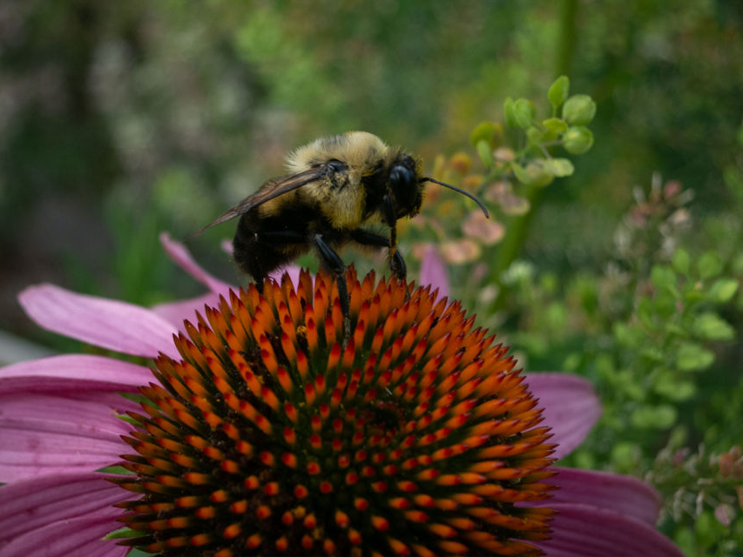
<question>The bumblebee at [331, 207]: how long? Give it in meters. Roughly is fine.</question>
<answer>0.02 meters.</answer>
<question>Estimate the real-world distance between the orange spiky flower cone at [336, 430] and the bumblebee at [331, 207]. Give it in meters. Roughly is fine.</question>
<answer>0.02 meters.</answer>
<question>What is the true length of the orange spiky flower cone at [336, 430], not its size in pixels? Give it in meters. Roughly is fine.</question>
<answer>0.03 meters.</answer>
